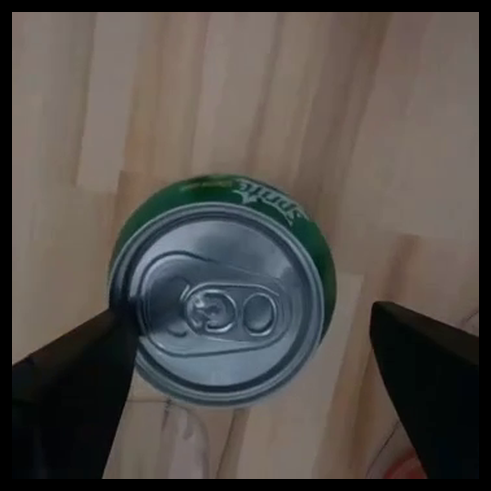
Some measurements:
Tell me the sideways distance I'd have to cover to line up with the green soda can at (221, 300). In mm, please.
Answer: 8 mm left
